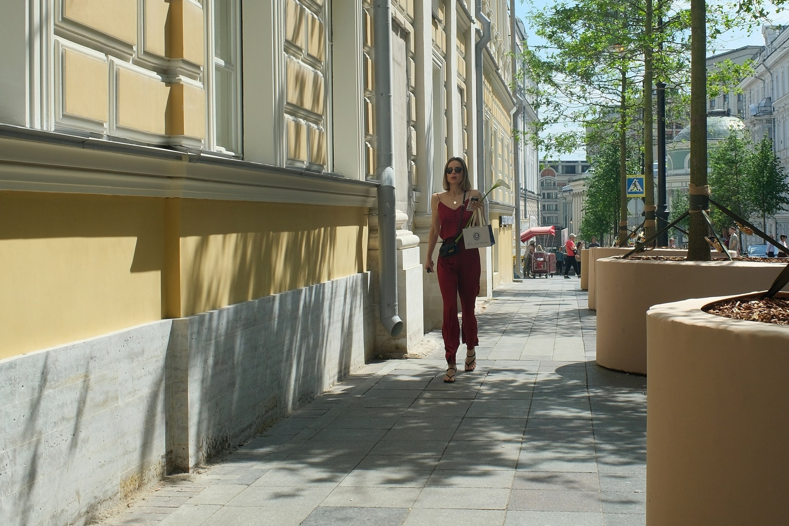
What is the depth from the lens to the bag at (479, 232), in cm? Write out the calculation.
Edge pixels: (476, 211), (476, 247)
Actual size across the view ≈ 27.0 cm
Size in the image = 247 - 211 = 36 px
Focal length ≈ 590 px
Distance from the camera = focal length * actual size / size in the image = 590 * 27.0 / 36 = 442.5 cm
